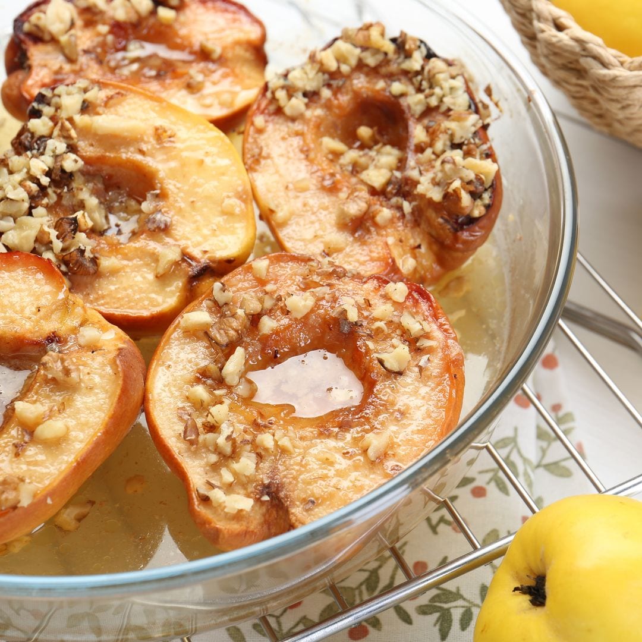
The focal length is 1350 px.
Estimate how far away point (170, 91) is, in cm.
39.9
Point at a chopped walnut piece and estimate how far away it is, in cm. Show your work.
Location: (72, 515)
Edges: (57, 526), (94, 502)
Apparent span = sqrt((94 - 57)**2 + (526 - 502)**2) = 44 px
Actual span ~ 1.1 cm
Depth = focal length * actual span / apparent span = 1350 * 1.1 / 44 = 33.8 cm
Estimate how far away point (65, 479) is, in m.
0.306
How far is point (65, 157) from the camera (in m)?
0.356
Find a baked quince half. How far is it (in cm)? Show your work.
Location: (276, 438)
Edges: (163, 456), (448, 323)
Apparent span = sqrt((448 - 163)**2 + (456 - 323)**2) = 315 px
Actual span ~ 7.6 cm
Depth = focal length * actual span / apparent span = 1350 * 7.6 / 315 = 32.6 cm
